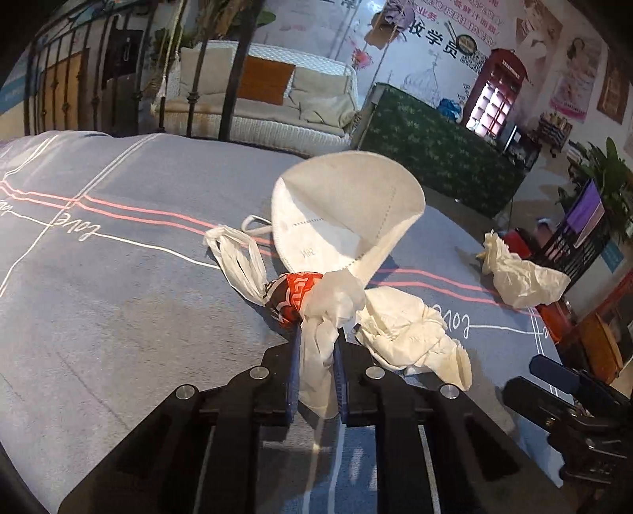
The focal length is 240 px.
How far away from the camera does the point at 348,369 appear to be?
8.6 centimetres

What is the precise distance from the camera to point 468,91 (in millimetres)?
1669

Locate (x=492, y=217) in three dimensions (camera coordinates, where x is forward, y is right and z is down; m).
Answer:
(2.262, 2.037, -0.580)

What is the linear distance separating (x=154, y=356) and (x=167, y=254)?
0.272 ft

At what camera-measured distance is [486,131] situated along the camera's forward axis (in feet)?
6.202

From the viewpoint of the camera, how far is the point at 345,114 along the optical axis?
110.5 cm

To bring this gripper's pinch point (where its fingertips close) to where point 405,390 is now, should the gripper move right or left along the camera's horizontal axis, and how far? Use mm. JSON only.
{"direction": "right", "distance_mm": 29}

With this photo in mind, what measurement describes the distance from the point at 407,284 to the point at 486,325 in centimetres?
11.4

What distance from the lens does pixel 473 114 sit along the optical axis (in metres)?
1.794

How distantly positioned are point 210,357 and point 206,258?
3.12 inches

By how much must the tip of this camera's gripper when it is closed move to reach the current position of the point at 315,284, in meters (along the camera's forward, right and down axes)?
(0.003, -0.001, -0.025)

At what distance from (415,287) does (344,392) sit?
17.5 centimetres

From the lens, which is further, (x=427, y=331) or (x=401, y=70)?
(x=401, y=70)

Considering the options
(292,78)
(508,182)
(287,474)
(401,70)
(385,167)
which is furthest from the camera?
(508,182)

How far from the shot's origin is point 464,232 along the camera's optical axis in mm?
359

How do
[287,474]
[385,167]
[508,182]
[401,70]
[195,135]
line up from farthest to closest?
1. [508,182]
2. [401,70]
3. [195,135]
4. [385,167]
5. [287,474]

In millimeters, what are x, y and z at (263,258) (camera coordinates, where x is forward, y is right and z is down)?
(189, -43, -7)

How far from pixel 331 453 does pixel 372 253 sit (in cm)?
15.1

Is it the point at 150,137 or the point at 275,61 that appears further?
the point at 275,61

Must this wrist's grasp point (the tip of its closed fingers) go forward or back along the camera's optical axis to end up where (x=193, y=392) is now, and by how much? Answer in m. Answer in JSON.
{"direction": "back", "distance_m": 0.068}

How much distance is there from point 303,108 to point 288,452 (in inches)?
58.30

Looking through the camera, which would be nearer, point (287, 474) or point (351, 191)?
point (287, 474)

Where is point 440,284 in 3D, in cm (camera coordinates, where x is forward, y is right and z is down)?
(23.8, 13.2, 1.9)

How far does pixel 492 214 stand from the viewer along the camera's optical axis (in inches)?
87.87

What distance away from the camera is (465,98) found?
1.733 m

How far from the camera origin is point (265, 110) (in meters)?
1.082

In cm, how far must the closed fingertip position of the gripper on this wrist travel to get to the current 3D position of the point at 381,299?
7.6
